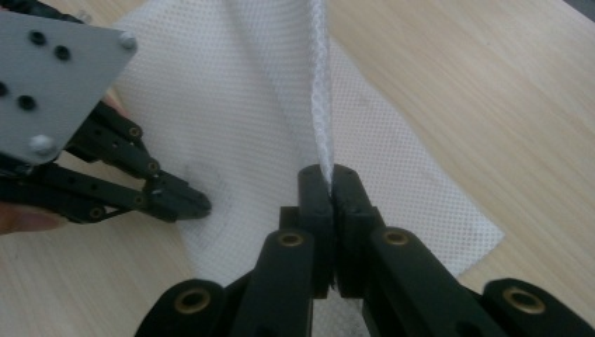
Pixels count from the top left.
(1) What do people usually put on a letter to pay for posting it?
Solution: A postage stamp
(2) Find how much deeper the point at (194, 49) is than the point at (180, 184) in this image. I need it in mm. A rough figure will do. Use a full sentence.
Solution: Depth-wise, the point at (194, 49) exceeds the point at (180, 184) by 42 millimetres.
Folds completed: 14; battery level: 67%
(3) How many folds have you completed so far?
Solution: 14 folds
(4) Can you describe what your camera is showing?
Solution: Black gripper fingers pinch a fold of white textured cloth on a light wood-grain surface, while a second gripper with a grey plate touches or hovers over the cloth at the left.
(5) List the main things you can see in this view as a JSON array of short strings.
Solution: ["white textured cloth", "black gripper fingers", "second gripper with a grey plate", "part of a person's hand", "light wood-grain surface"]
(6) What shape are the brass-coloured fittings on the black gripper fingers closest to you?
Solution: Round, like rings
